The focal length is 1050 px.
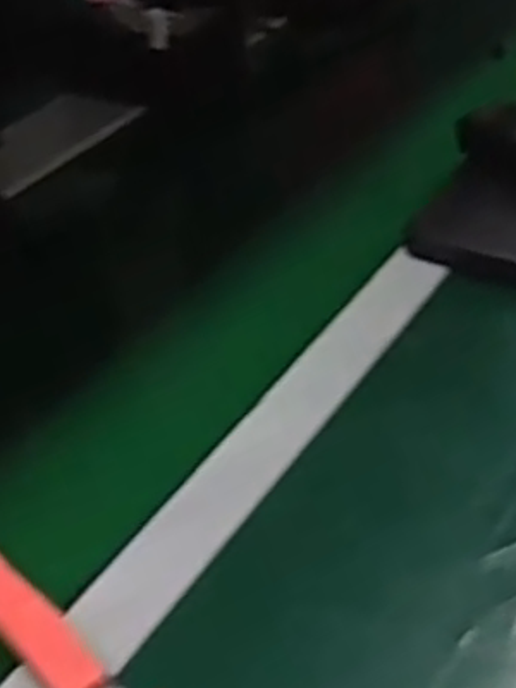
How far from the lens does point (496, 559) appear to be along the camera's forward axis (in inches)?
20.12

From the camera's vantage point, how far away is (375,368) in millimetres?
627

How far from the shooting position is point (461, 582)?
0.503 metres

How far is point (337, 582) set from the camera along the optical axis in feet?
1.675

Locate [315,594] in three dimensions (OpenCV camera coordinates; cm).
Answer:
(2.8, 12.1, 50.7)

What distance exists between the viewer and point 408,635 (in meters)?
0.483

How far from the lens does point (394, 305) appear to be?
0.666 metres

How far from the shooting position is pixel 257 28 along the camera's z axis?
1.046 metres

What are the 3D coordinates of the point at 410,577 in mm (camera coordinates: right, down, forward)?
(74, 114, 509)

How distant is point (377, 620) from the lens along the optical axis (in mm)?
492

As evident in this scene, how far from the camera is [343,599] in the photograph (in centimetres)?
50.4

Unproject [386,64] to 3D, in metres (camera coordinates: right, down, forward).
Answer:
(0.146, -0.317, 1.191)
